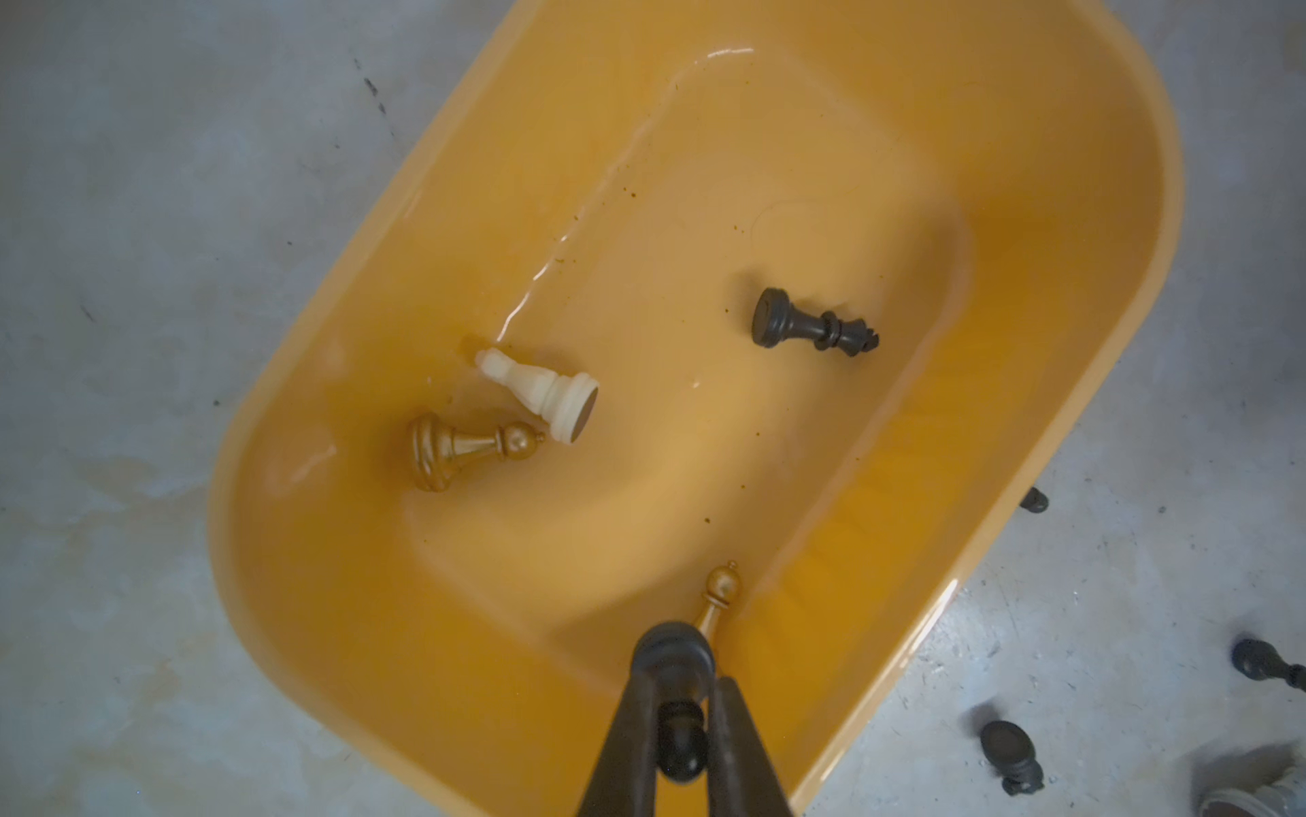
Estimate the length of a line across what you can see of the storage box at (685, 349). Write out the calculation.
Physical span: about 16.1 cm
Edges: (409, 158), (968, 544)
Span in pixels = sqrt((968 - 409)^2 + (544 - 158)^2) = 679 px
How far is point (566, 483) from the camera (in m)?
0.17
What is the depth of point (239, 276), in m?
0.16
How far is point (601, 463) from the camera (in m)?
0.17
